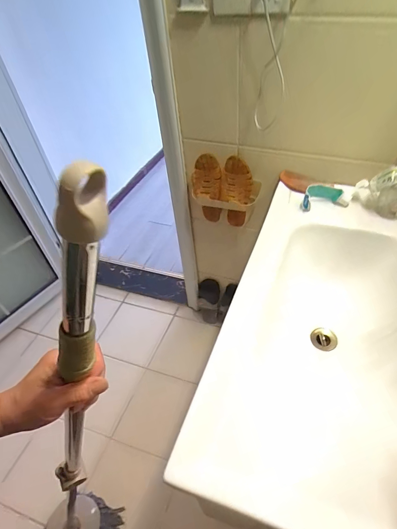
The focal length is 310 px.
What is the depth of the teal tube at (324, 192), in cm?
83.7
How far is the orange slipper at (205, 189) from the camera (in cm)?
101.3
